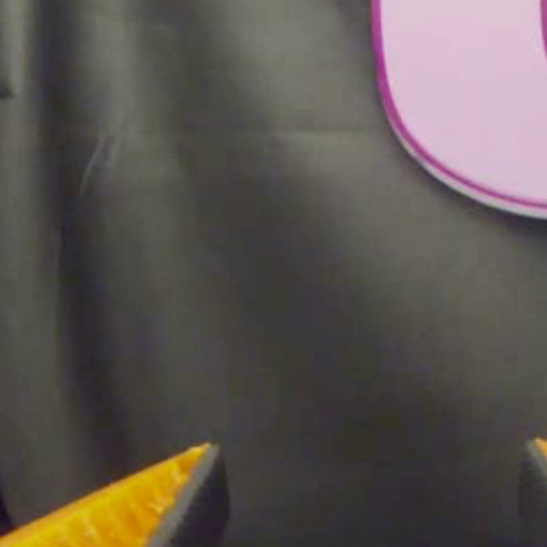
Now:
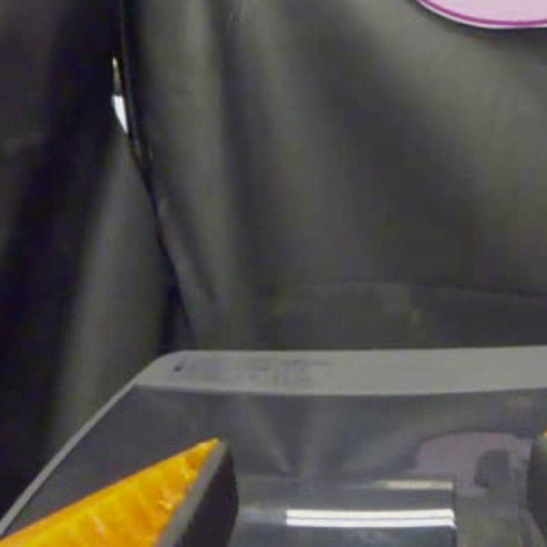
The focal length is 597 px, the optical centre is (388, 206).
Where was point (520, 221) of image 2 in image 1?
out of view
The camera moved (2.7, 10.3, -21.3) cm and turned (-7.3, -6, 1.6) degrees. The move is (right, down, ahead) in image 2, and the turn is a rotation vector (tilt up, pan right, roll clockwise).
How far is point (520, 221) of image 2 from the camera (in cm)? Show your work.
Match in image 1: out of view, so can't triangulate
Depth by eye ≈ 56.3 cm
